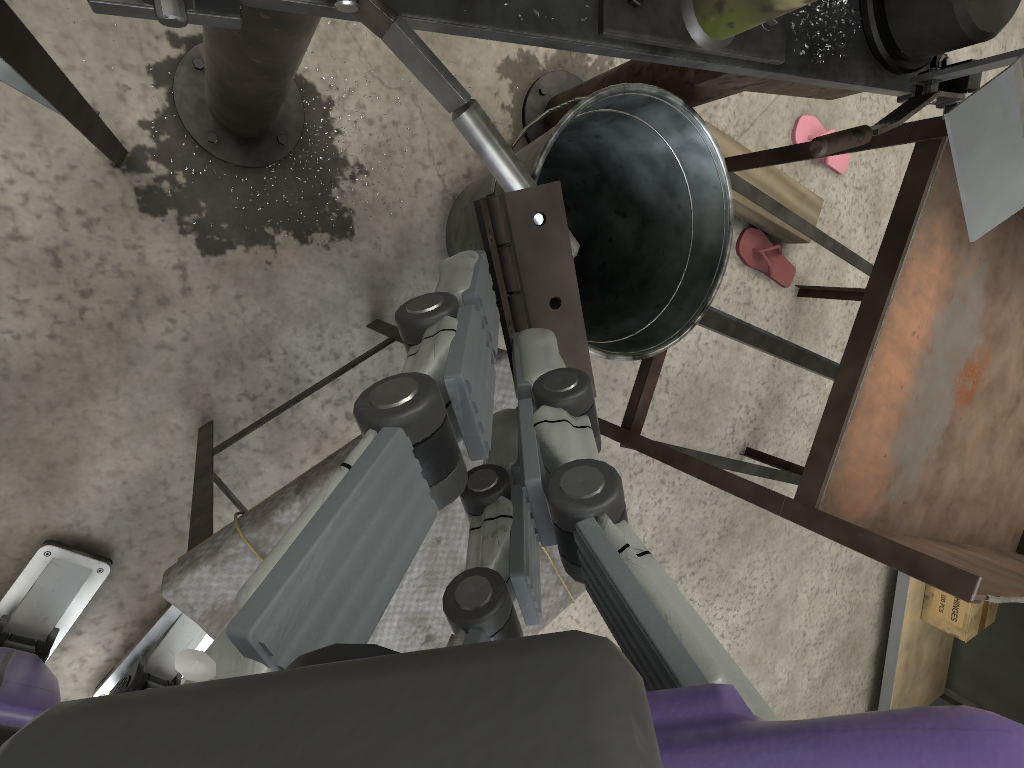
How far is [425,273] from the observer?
3.287ft

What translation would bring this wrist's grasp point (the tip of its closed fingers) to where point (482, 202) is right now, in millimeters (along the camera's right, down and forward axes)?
(-9, -53, -4)

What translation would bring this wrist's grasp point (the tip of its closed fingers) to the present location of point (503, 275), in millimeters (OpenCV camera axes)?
(-4, -36, 17)

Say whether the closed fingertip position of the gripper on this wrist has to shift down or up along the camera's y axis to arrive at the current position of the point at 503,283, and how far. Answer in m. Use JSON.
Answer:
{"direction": "up", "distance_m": 0.033}

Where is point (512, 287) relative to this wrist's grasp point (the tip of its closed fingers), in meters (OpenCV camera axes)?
(-0.001, -0.033, 0.018)

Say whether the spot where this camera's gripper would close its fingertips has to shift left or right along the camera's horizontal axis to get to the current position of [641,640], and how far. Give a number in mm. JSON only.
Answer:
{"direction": "right", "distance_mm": 17}

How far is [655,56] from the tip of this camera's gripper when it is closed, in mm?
384

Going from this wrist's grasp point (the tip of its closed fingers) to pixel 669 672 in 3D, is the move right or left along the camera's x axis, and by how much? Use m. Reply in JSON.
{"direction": "right", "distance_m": 0.020}

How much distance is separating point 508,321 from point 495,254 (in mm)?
20

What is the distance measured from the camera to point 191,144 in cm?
79.7

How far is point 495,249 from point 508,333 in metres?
0.027

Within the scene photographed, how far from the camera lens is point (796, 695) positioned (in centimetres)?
196.7

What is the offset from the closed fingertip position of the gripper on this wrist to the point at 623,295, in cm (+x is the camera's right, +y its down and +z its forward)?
(18.8, -15.3, 77.0)

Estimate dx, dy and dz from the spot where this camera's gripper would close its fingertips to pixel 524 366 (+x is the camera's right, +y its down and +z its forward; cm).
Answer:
(0.2, -0.7, -1.0)

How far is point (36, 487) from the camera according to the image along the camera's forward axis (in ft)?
2.598

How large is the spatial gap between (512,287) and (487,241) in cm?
2.7

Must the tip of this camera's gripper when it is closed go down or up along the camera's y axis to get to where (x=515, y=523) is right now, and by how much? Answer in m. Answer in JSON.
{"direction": "down", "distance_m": 0.033}

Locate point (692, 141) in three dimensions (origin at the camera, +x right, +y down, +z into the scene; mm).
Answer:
(252, -339, 760)

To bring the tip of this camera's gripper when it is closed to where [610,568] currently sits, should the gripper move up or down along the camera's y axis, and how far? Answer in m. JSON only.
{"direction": "down", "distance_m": 0.027}

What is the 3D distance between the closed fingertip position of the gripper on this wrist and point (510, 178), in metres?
0.190
